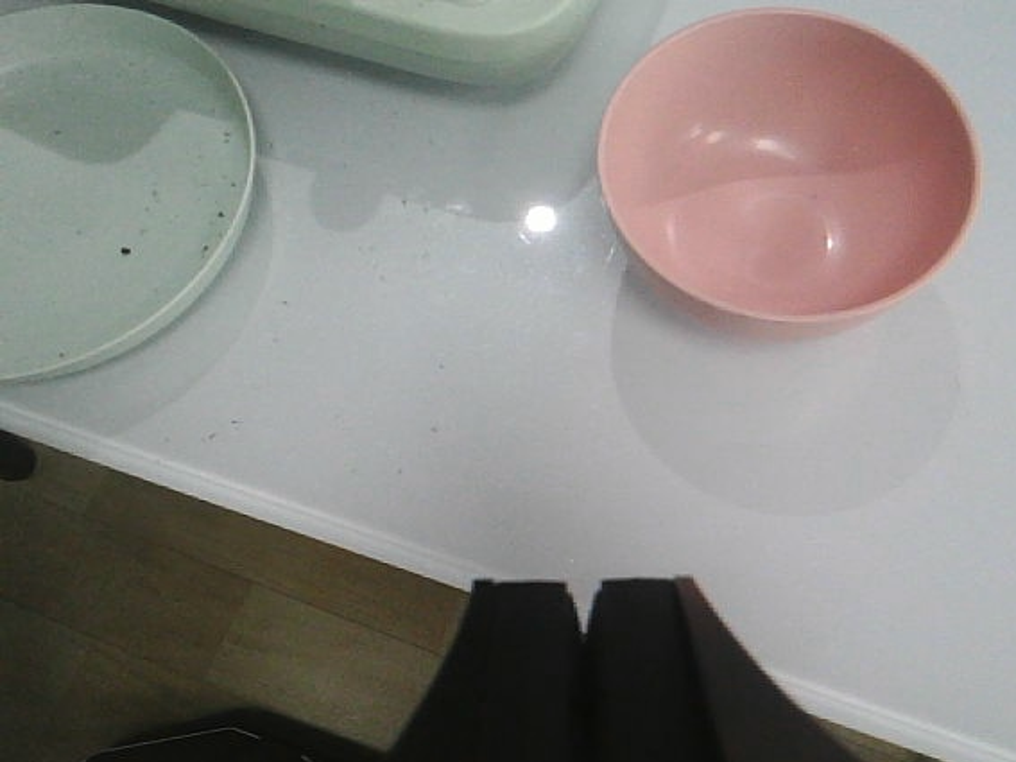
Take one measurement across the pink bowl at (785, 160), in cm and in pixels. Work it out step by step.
Physical span ≈ 13.8 cm
Edges: (598, 158), (976, 172)
Span in the image = √((976 - 598)² + (172 - 158)²) = 378 px
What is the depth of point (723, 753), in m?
0.08
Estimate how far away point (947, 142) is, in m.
0.34
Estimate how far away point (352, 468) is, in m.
0.34
